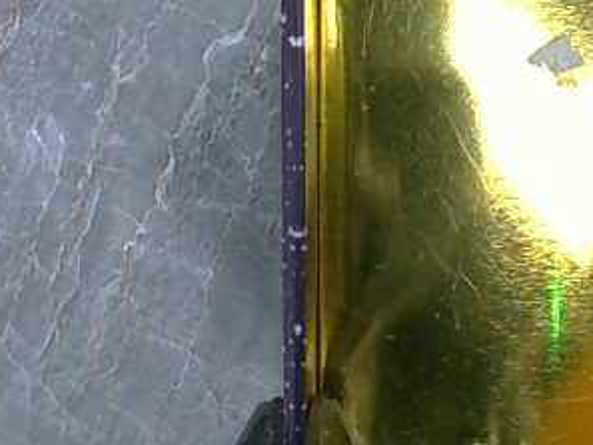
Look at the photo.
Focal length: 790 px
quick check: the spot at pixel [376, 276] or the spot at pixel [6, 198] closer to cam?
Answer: spot at pixel [376, 276]
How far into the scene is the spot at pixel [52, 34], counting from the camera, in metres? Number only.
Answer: 0.210
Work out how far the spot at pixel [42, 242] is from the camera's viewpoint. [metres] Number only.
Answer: 0.218
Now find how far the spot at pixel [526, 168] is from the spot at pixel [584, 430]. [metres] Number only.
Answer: 0.059
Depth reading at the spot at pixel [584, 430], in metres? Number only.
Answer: 0.168
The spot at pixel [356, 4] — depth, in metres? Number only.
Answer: 0.175
